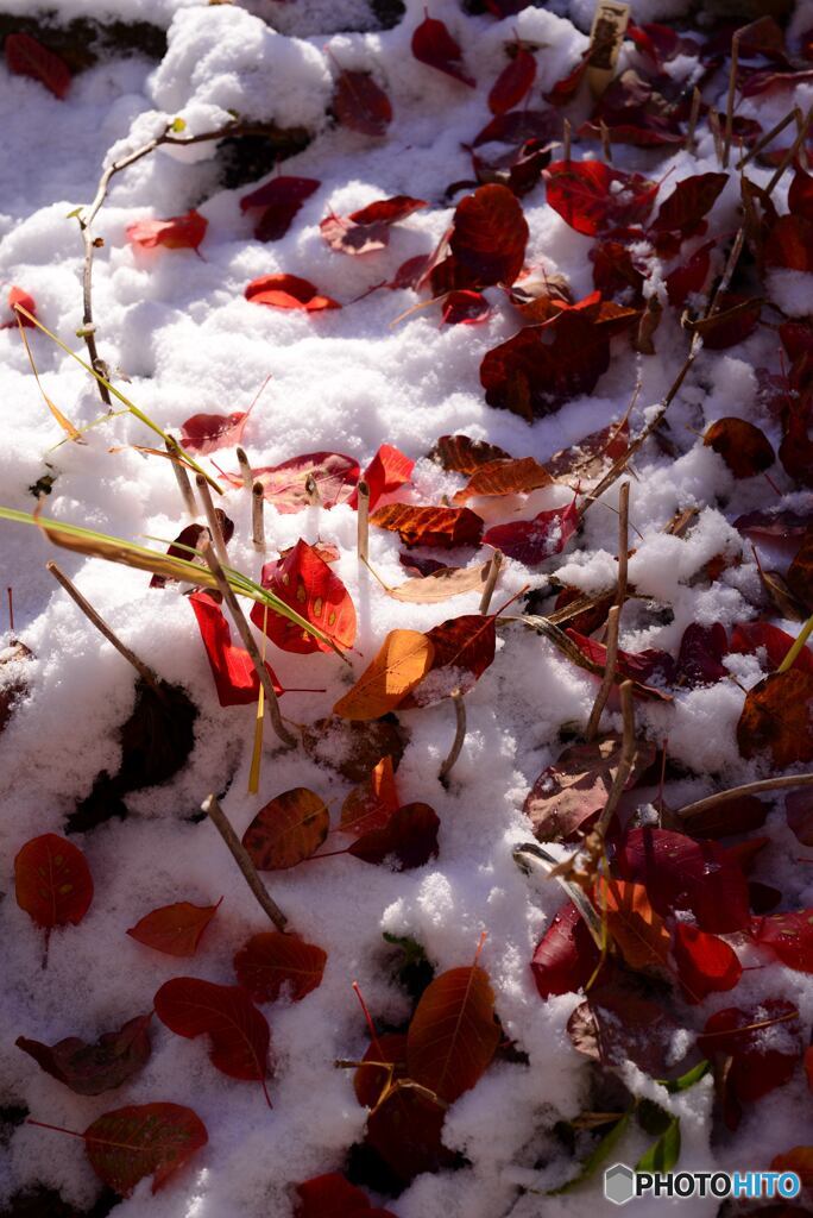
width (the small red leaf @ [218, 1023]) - 3.5 cm
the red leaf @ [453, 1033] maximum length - 6.0 cm
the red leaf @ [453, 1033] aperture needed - 4.0 cm
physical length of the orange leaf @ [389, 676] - 5.6 cm
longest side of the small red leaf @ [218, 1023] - 6.0 cm
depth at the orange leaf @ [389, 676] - 66.6 cm
